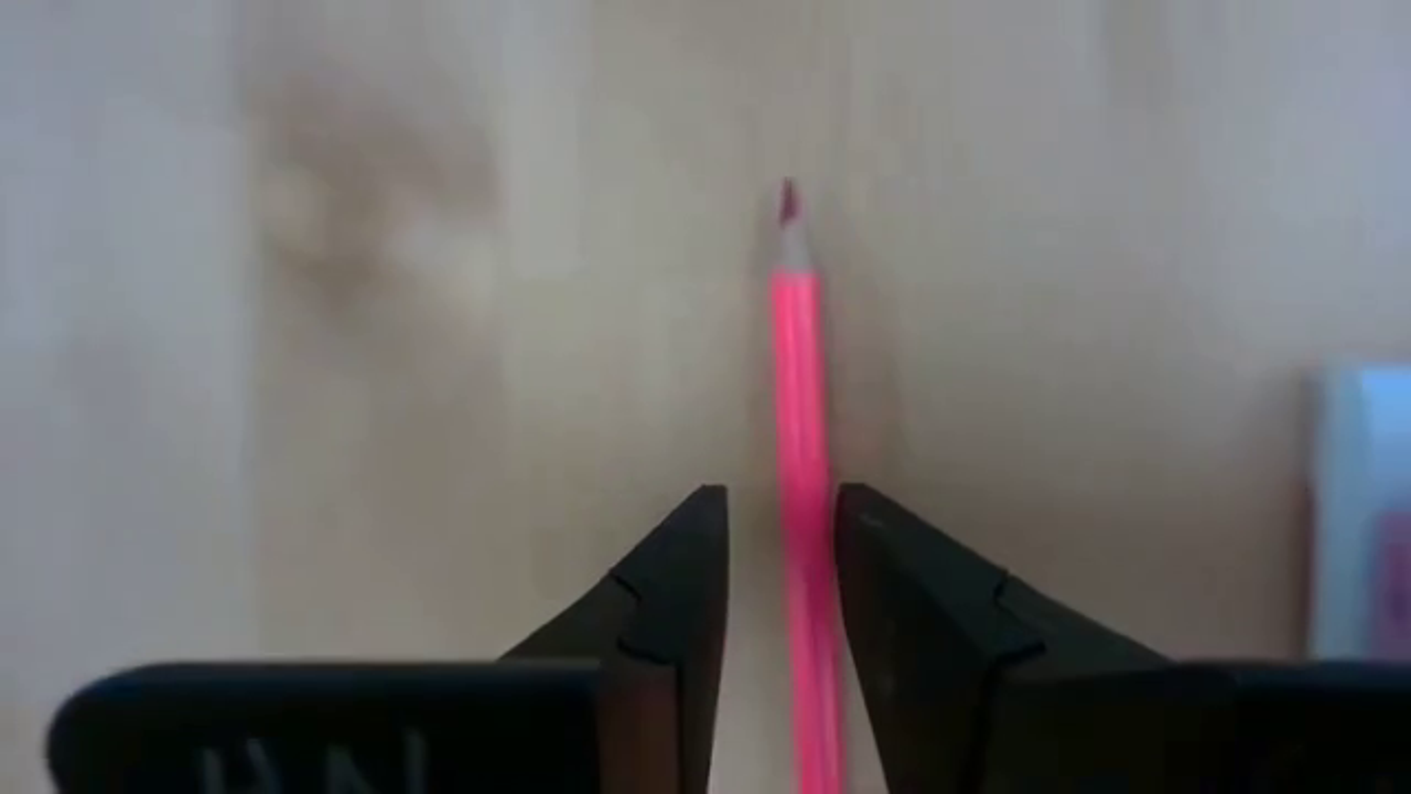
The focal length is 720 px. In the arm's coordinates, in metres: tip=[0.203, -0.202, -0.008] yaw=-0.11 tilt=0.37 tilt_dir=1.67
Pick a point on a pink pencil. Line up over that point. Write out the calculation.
Pink pencil: pixel (796, 398)
Going straight down, the gripper lands at: (777, 528)
Error right in the image ~ 0.003 m
Error up in the image ~ 0.020 m
Image right, in the arm's axes = (cos(yaw), sin(yaw)) = (cos(-0.11), sin(-0.11)) = (0.994, -0.110)
Image up, in the arm's axes = (-sin(yaw), cos(yaw)) = (0.110, 0.994)
Move = error right * image right + error up * image up = 0.003 * (0.994, -0.110) + 0.020 * (0.110, 0.994) = (0.005, 0.020) m
Goal = tip + move = (0.203, -0.202) + (0.005, 0.020) = (0.208, -0.182) m
Length of the move = sqrt(0.005**2 + 0.020**2) = 0.021 m
Lined up already (within 0.02 m)? 0.021 >= 0.02, so no
